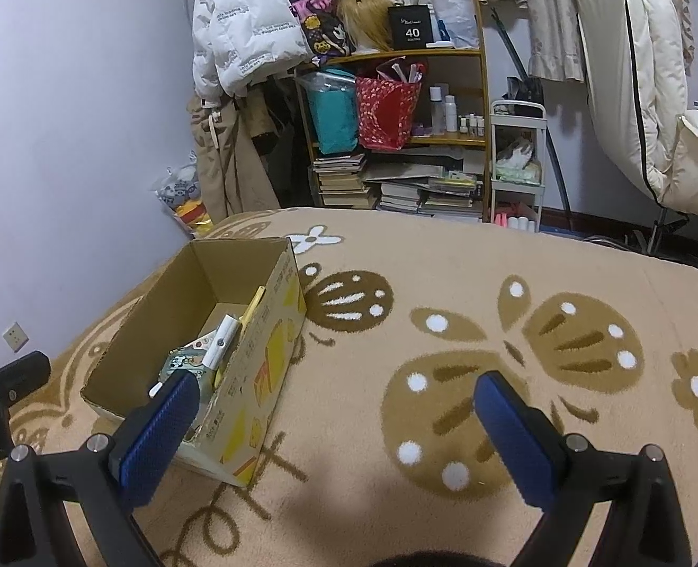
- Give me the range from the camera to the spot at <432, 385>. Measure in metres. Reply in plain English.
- The camera is separated from the spot at <432, 385> by 0.304 meters.
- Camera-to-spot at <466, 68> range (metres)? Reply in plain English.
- The depth of the spot at <466, 68> is 0.986 meters.
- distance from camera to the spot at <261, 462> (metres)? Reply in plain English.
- In camera coordinates, the spot at <261, 462> has a depth of 0.261 meters.
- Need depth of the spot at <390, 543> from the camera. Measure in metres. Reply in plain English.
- The range from the camera to the spot at <390, 543> is 0.191 meters.
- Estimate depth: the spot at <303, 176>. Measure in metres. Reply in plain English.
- The spot at <303, 176> sits 1.311 meters from the camera.
